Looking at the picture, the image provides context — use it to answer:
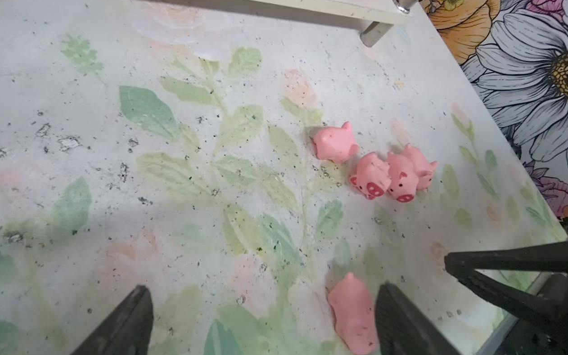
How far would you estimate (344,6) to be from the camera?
312 mm

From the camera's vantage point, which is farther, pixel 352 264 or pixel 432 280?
pixel 432 280

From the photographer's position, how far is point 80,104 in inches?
7.66

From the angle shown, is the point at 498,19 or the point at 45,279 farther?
the point at 498,19

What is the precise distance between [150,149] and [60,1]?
0.132 metres

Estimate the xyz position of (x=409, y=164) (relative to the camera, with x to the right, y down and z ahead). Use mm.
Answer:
(130, -16, 326)

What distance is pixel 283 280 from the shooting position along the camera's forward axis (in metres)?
0.235

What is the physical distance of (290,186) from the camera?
10.54 inches

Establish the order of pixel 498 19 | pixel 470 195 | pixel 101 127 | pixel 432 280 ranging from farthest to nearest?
pixel 498 19
pixel 470 195
pixel 432 280
pixel 101 127

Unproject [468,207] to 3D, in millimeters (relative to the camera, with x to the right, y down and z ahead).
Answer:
(236, 32, 413)

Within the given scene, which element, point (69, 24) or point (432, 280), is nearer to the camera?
point (69, 24)

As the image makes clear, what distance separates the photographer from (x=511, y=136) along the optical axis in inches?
25.41

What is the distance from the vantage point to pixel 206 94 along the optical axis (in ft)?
0.832

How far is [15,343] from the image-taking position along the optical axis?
0.148m

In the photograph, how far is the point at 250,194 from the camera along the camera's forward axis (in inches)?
9.60

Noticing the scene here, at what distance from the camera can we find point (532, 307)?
0.208 metres

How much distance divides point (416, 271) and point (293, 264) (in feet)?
0.467

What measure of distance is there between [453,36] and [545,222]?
400 millimetres

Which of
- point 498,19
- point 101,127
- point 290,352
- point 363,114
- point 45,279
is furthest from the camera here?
point 498,19

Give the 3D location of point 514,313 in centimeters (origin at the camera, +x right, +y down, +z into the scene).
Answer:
(14.5, 7.8, 21.4)

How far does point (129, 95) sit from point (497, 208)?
0.485 metres

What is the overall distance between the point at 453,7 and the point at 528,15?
0.464ft

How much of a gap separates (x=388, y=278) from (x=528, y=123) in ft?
1.770
